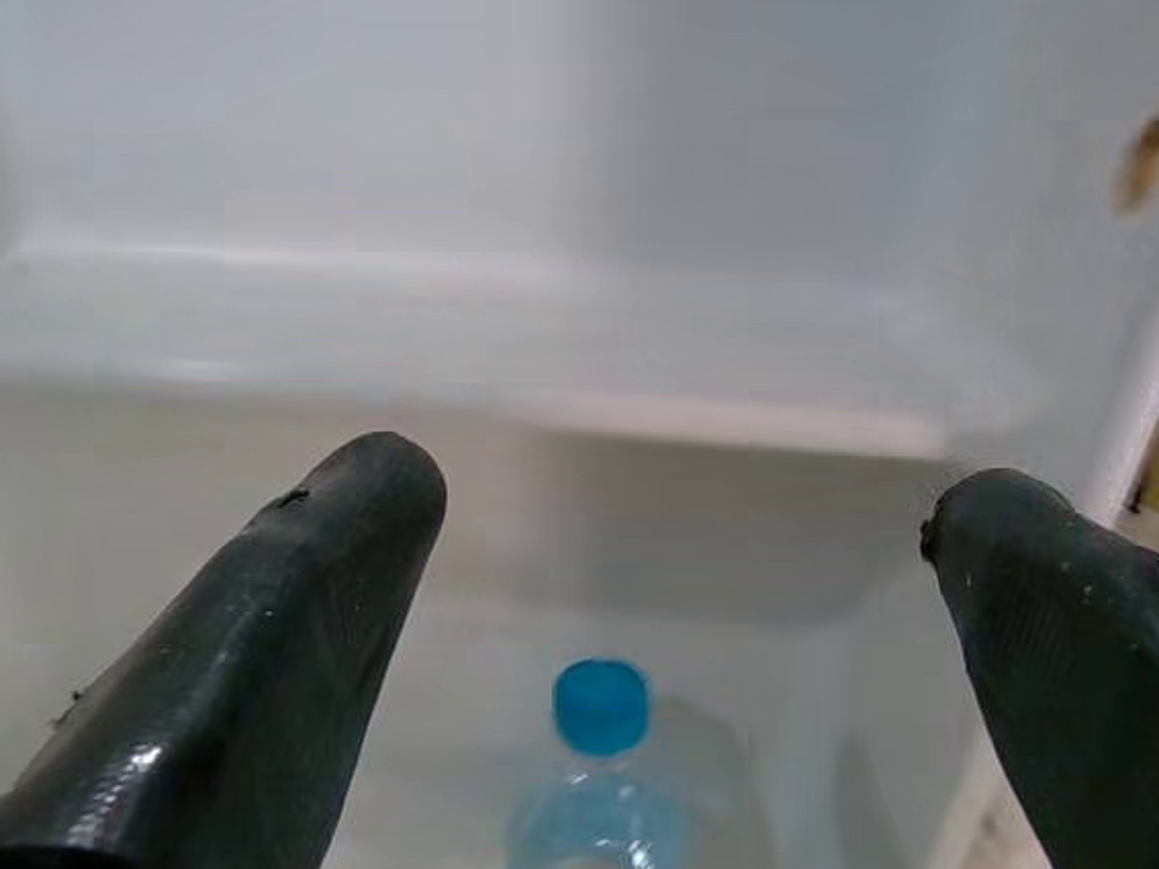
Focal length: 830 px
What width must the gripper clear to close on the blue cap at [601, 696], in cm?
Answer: 2.6
